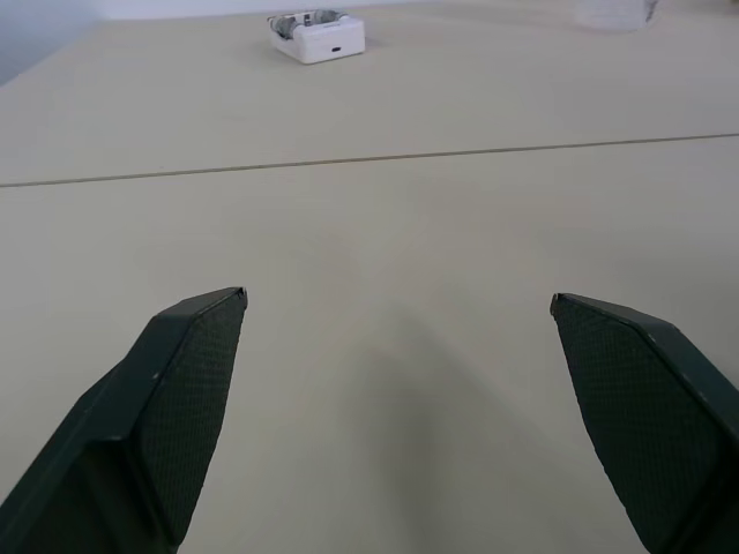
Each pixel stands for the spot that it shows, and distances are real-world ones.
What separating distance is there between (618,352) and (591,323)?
0.010 metres

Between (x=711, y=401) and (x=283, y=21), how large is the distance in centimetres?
44.7

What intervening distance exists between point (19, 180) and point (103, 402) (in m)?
0.284

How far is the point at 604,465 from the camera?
0.259 feet

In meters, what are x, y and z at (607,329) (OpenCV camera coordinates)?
(0.042, 0.009, 0.080)

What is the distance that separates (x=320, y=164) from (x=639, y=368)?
22.2cm

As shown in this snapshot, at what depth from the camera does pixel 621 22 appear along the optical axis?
1.439 ft

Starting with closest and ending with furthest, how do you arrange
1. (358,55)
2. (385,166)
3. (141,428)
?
1. (141,428)
2. (385,166)
3. (358,55)

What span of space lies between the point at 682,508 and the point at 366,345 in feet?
0.334

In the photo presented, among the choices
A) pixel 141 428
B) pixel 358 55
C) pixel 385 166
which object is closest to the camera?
pixel 141 428

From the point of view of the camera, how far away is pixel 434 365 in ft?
0.478

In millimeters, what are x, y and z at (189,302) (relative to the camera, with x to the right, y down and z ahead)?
(-32, 4, 83)

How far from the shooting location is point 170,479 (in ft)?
0.213

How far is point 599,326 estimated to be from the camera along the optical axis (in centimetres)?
8.3

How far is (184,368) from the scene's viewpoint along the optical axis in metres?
0.068

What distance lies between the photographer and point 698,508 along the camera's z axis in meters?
0.060

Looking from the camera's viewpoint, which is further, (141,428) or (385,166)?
(385,166)

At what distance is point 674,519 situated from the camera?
63mm

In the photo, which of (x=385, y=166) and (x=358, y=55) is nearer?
(x=385, y=166)

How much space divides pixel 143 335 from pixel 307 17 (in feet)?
1.409

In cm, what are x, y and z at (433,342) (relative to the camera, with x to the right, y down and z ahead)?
(2.2, 2.1, 15.3)

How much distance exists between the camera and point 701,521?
0.059 metres
